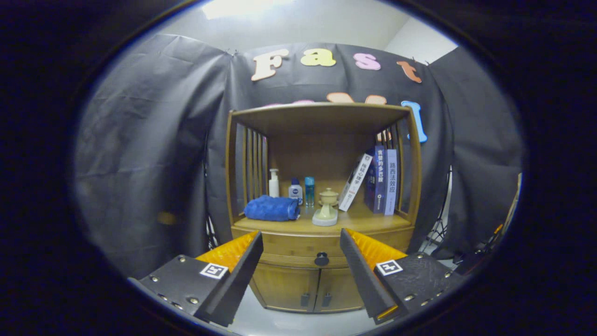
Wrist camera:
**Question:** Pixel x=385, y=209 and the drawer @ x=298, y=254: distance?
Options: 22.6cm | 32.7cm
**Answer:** 32.7cm

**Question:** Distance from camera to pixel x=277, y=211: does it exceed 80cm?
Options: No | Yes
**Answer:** No

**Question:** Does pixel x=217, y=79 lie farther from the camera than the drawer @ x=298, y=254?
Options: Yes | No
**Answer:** Yes

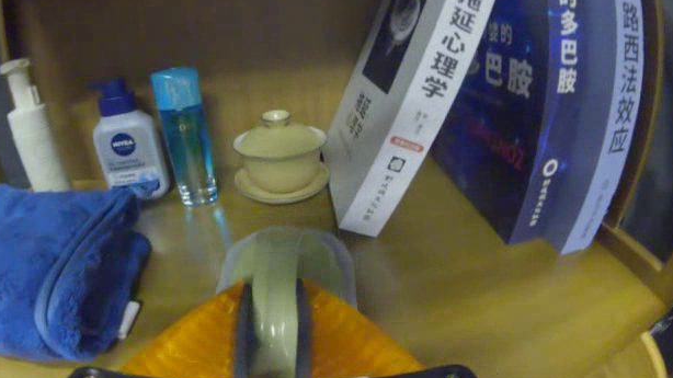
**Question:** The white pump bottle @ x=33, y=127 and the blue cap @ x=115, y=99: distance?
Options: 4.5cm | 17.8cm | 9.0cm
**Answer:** 9.0cm

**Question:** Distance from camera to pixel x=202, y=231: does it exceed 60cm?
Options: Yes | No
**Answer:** No

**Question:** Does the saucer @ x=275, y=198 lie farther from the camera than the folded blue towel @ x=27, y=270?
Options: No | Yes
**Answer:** Yes

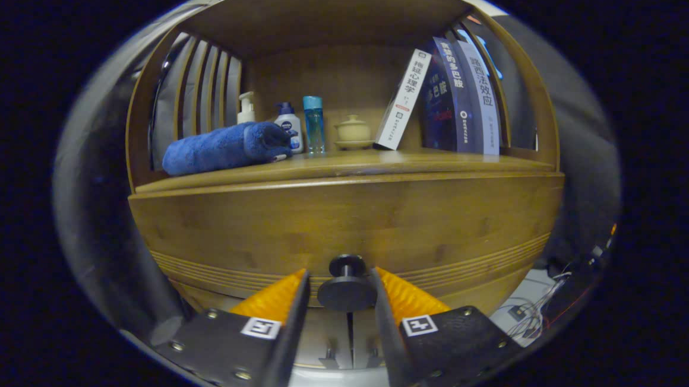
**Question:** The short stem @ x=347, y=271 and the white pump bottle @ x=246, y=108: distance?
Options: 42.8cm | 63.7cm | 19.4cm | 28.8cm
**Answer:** 42.8cm

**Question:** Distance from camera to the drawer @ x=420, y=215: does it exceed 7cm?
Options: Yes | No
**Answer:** Yes

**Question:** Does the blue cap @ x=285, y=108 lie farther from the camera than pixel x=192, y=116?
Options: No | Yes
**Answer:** Yes

